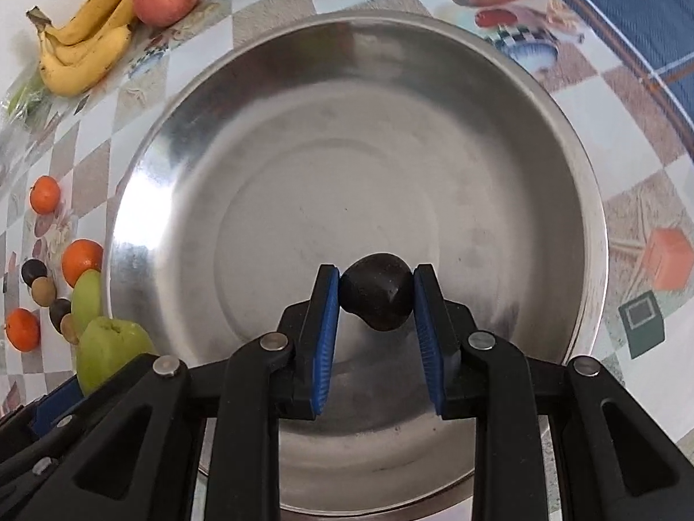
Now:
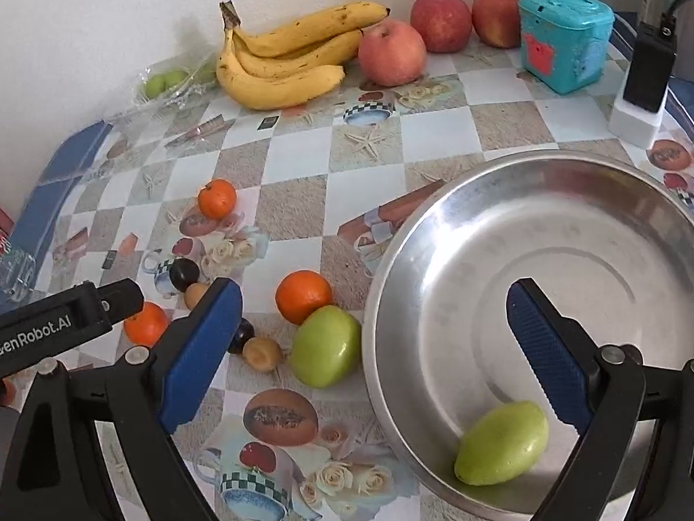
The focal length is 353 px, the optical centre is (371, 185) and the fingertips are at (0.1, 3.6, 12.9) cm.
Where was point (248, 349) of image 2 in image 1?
[62, 327]
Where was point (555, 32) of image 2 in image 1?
out of view
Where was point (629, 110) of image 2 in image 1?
out of view
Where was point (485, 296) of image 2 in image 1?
[224, 225]
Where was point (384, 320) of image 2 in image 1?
[120, 276]
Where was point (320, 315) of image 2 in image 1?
[85, 281]
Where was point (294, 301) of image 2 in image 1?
[72, 273]
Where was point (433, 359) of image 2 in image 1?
[181, 308]
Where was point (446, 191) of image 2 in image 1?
[163, 119]
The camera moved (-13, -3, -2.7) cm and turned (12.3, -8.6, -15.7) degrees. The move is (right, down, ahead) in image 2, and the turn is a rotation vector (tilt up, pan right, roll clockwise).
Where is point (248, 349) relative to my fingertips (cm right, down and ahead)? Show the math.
Same point in image 1: (62, 327)
Lens distortion: too large to triangulate
Depth: about 19.3 cm
Right of the camera: about -7.7 cm
Down from the camera: about 10.3 cm
From the fingertips = (right, down, depth) - fingertips = (-7.7, 10.3, 19.3) - (0.1, 3.6, 12.9) = (-7.8, 6.7, 6.4) cm
Between the fingers? no
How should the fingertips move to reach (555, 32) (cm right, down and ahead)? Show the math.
Same point in image 1: out of view, so can't triangulate
Depth: about 25.8 cm
Right of the camera: about 16.1 cm
Down from the camera: about -13.4 cm
From the fingertips = (right, down, depth) - fingertips = (16.1, -13.4, 25.8) - (0.1, 3.6, 12.9) = (16.0, -17.0, 12.9) cm
Between the fingers? no
